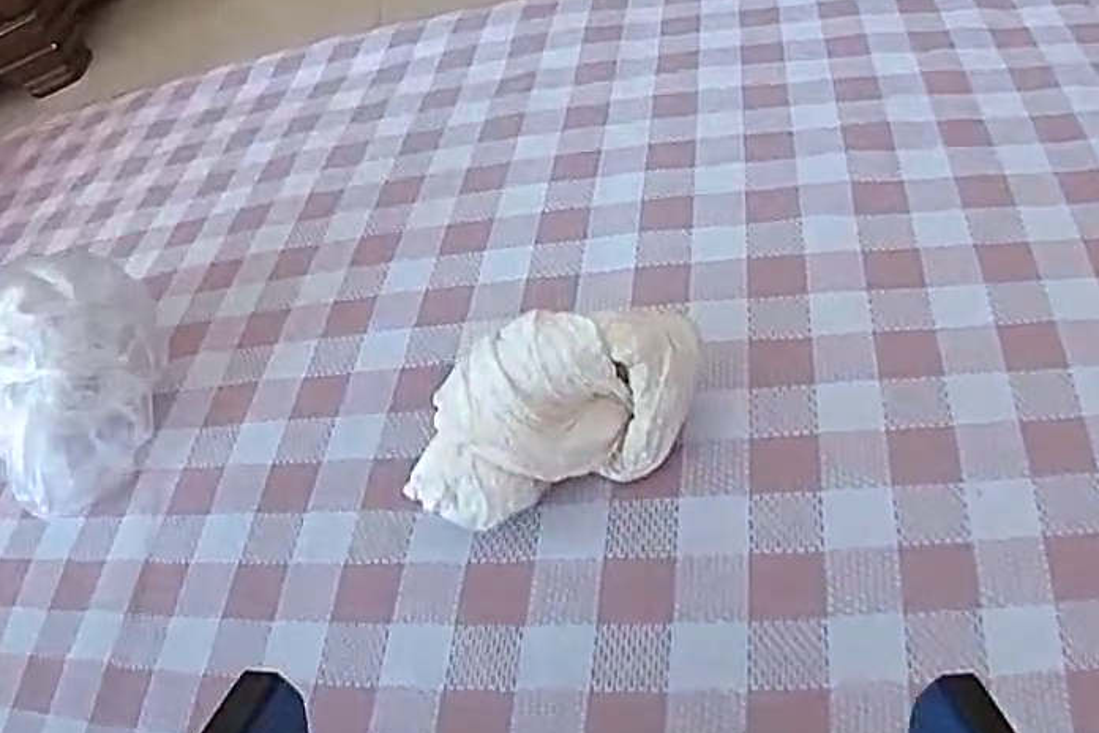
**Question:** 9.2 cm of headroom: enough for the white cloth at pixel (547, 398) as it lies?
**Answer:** Yes

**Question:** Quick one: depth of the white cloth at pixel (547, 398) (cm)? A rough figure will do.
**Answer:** 18 cm

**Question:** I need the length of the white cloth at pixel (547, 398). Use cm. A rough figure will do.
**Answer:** 6 cm

